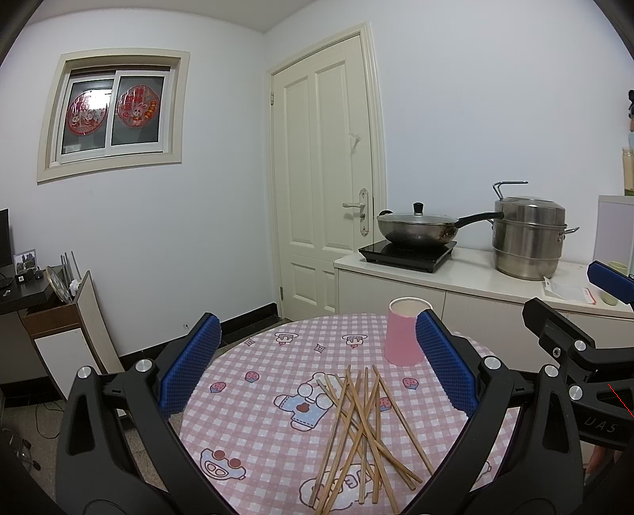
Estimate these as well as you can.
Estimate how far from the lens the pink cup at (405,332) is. 374 millimeters
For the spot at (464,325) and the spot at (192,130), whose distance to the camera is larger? the spot at (192,130)
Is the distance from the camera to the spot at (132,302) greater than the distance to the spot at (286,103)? no
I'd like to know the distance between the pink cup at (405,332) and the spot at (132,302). 1525 millimeters
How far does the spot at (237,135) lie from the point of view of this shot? 1569 millimeters
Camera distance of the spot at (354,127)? 1210 millimeters
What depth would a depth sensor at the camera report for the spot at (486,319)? 508 millimeters
